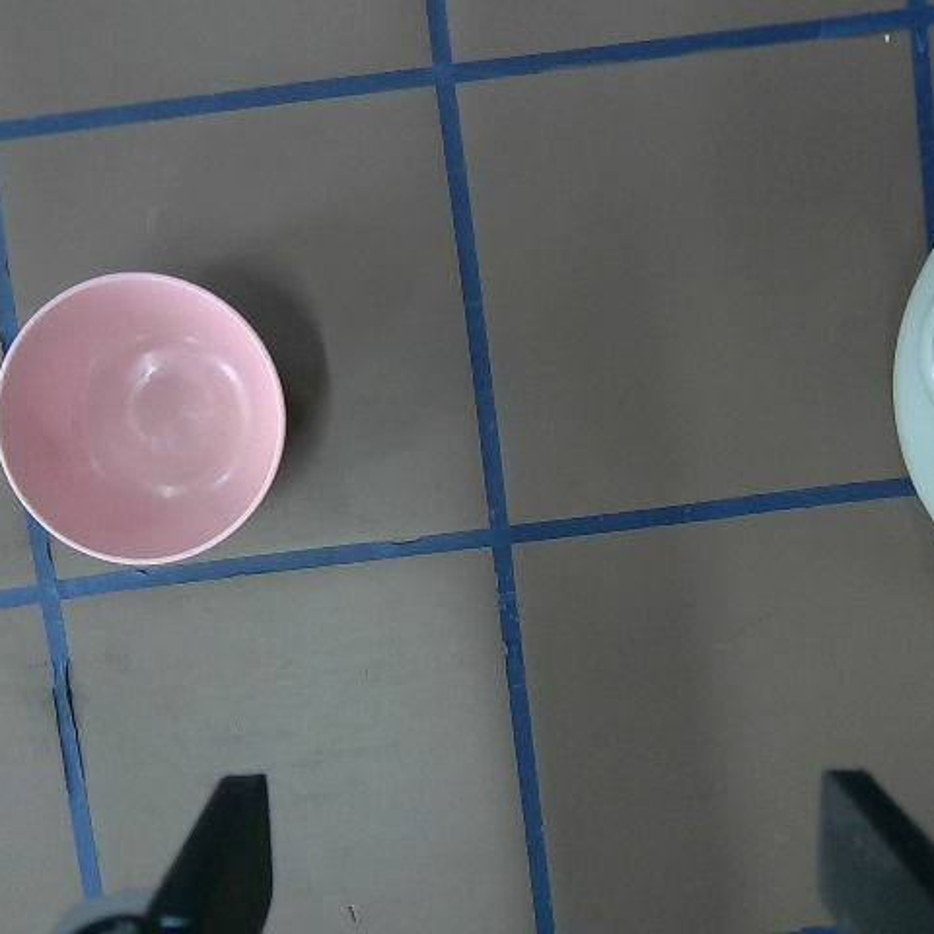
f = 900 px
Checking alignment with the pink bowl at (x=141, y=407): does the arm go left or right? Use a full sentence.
Relative to the end effector, the pink bowl at (x=141, y=407) falls on the left.
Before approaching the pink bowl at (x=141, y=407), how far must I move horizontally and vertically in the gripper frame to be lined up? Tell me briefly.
Shift 7.1 in left and 2.3 in up.
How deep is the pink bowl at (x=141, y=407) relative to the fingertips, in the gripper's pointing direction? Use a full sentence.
Along the tool axis, the pink bowl at (x=141, y=407) sits beyond the tool tip by 12.2 in.
